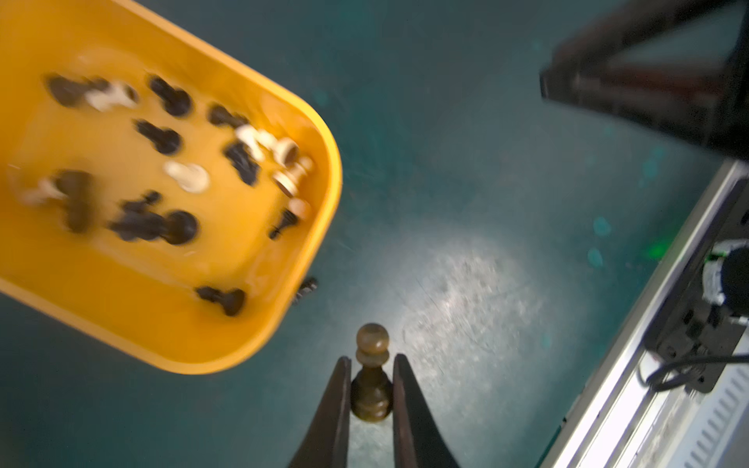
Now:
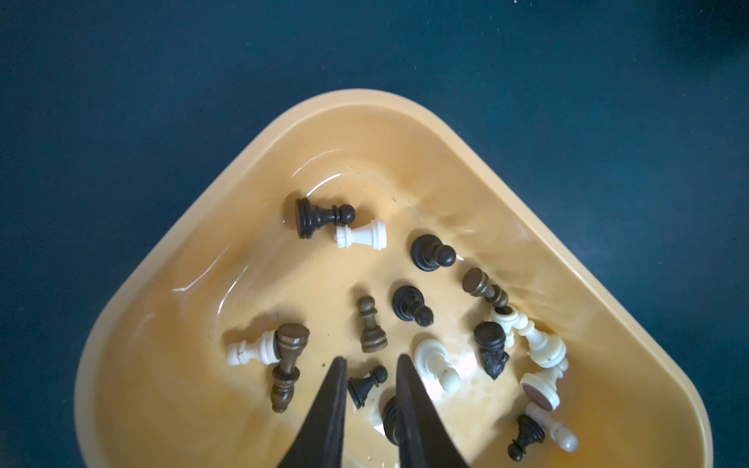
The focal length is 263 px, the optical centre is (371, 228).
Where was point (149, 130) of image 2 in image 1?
out of view
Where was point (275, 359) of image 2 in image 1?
[59, 192]
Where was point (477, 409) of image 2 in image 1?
[245, 214]
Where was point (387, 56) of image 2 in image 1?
out of view
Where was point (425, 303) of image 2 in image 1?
[182, 139]
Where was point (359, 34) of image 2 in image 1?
out of view
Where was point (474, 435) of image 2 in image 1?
[246, 233]
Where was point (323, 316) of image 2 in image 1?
[101, 162]
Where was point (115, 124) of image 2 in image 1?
out of view
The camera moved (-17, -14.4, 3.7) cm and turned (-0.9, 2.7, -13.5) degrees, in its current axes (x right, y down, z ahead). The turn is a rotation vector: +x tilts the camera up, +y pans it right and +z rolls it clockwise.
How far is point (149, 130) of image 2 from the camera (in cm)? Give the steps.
In image 1: out of view, so can't triangulate
Depth ≈ 14.1 cm
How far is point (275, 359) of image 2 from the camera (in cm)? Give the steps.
In image 1: (59, 192)
Lens distortion: small
Corrected for the turn = (59, 192) rotated by (0.9, -2.7, 13.5) degrees = (45, 108)
Shift in y = 108 − 359 = -251 px
Pixels from centre = 108 − 228 = -120 px
Depth = (focal length × move down − pixels from centre × move ahead) ÷ shift = (263 × (-14.4) − (-120) × 3.7) ÷ (-251) = (-3787.2 − (-444)) ÷ (-251) = -3343.2 ÷ (-251) = 13.3 cm
